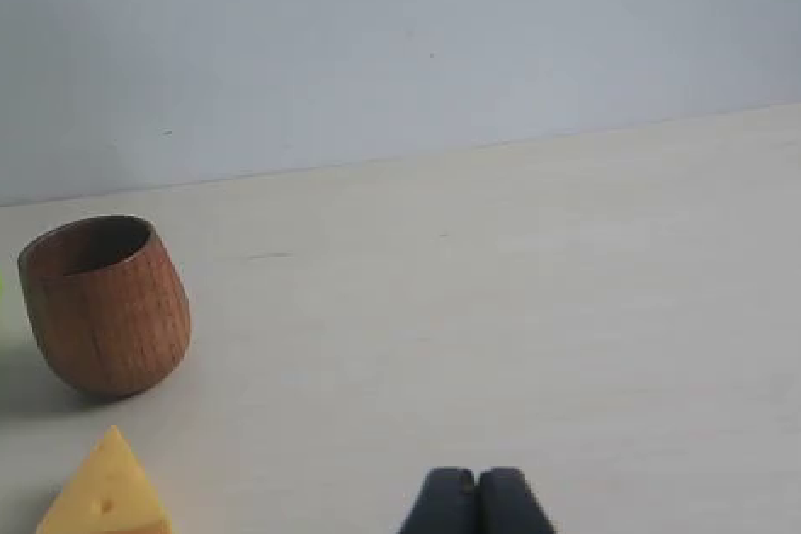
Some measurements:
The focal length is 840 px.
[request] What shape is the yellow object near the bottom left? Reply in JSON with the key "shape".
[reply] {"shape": "triangular wedge"}
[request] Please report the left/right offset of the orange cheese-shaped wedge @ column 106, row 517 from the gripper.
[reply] Left by 131 mm
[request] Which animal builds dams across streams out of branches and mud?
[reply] Beavers build dams across streams from branches and mud.
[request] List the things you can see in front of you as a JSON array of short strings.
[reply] ["brown wooden cup", "yellow cheese-like wedge", "pale tabletop", "plain light wall", "dark gripper fingertips", "bit of something green at the left edge"]
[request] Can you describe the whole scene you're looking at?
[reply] I'm looking at a pale surface that meets a plain, light bluish-grey wall. A brown wooden cup stands on the left, with a yellow wedge that looks like cheese nearer to me and a sliver of something green at the left edge. The tips of my dark gripper show at the bottom, and the right side of the surface is empty.
